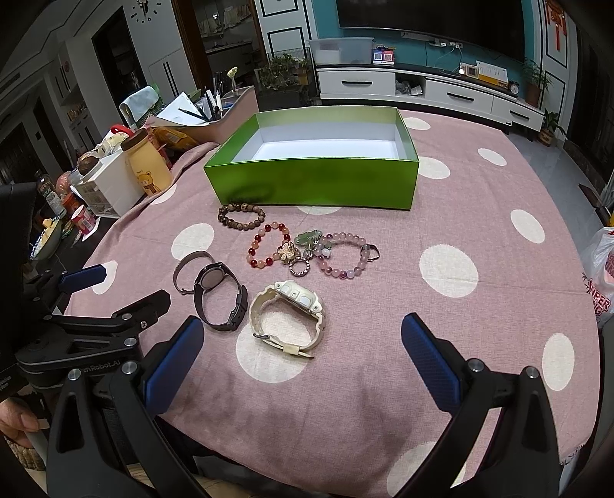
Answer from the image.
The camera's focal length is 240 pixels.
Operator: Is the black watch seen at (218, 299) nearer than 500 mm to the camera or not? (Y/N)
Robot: Y.
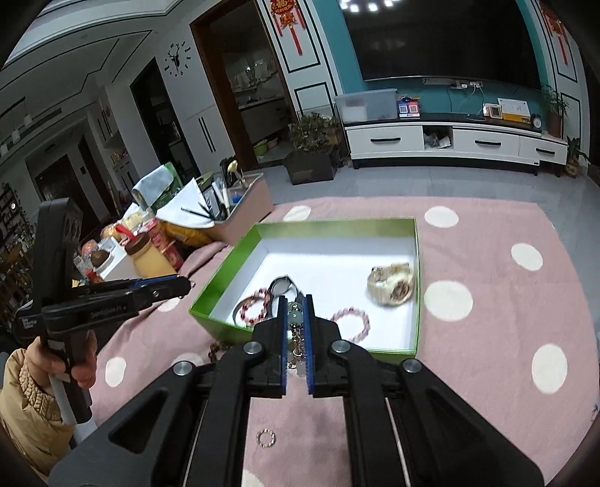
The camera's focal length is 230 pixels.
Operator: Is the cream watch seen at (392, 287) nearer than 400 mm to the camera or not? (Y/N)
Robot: Y.
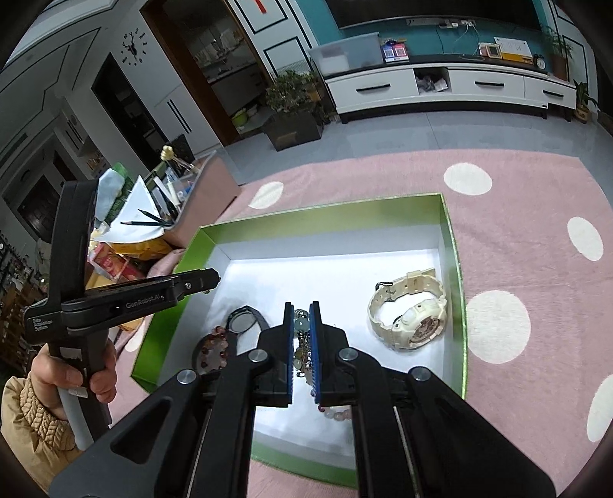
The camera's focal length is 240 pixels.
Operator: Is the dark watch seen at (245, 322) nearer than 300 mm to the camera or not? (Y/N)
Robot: Y.
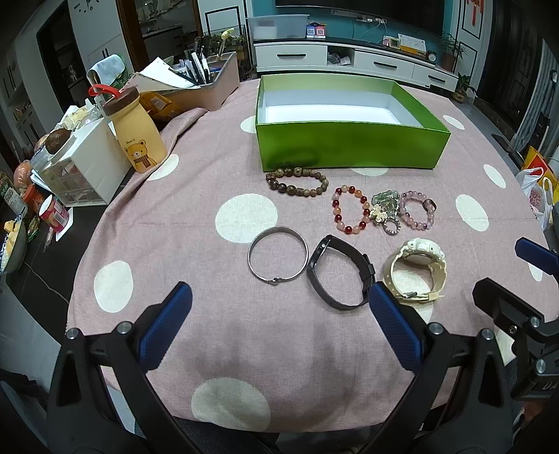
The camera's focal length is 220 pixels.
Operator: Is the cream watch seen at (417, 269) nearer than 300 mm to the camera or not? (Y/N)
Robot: Y.
